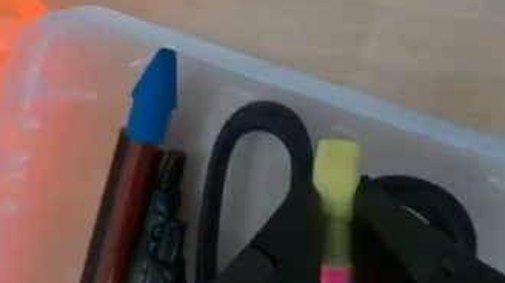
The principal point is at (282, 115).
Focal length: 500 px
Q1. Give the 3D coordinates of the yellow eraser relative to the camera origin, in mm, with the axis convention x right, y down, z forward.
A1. (10, 19, 98)

